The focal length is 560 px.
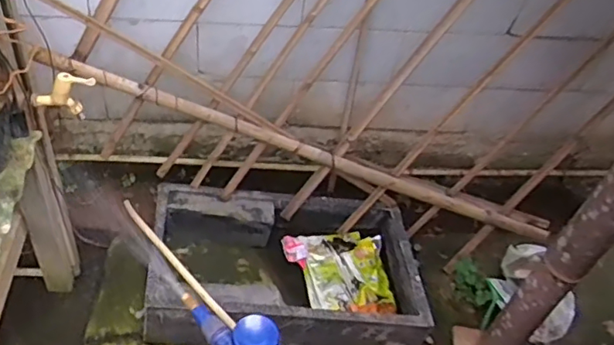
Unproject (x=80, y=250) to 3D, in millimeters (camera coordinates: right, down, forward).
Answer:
(-678, 232, 1630)

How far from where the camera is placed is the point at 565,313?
70.51 inches

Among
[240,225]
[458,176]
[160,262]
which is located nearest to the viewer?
[160,262]

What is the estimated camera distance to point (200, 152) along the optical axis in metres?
1.960

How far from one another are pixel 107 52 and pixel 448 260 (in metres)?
1.280

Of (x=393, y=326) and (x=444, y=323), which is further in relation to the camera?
(x=444, y=323)

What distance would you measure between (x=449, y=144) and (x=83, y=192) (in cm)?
132.1

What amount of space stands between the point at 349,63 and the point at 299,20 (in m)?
0.214

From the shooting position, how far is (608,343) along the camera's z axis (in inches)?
68.59

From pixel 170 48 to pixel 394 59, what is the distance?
65.0cm

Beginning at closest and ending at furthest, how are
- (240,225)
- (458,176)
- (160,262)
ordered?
(160,262), (240,225), (458,176)

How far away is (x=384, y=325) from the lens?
1.540m

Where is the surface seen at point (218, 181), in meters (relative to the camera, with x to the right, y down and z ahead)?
(-0.308, 0.029, 1.912)

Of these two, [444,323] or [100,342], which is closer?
[100,342]

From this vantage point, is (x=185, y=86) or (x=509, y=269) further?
(x=509, y=269)

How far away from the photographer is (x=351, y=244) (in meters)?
1.879

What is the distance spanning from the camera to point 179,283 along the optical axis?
4.778ft

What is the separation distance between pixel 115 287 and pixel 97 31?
761 millimetres

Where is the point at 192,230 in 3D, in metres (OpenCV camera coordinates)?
(-0.353, 0.175, 1.709)

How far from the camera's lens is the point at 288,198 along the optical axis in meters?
1.749

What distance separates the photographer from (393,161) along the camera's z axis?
201.1cm

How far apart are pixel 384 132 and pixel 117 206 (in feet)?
3.260

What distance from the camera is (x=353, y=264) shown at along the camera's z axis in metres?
1.824
